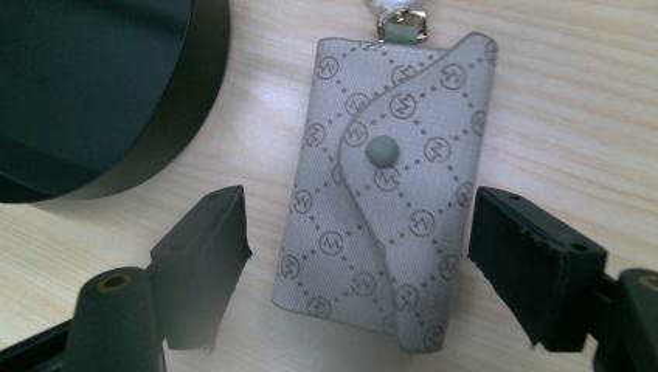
Q1. Where in 3D space is the key pouch, relative to the camera? Use the camera axes x right, y down, z forward and give the answer in meters.
A1. (0.019, 0.002, 0.109)

Q2. In meters, what is the displacement from the camera's optical center to the round snap? Use the axes x right, y down, z forward.
A2. (0.017, -0.010, 0.107)

Q3. Can you work out the 3D position of the metal clasp relative to the camera? Please use x right, y down, z forward and give the numbers in meters.
A3. (0.028, -0.061, 0.127)

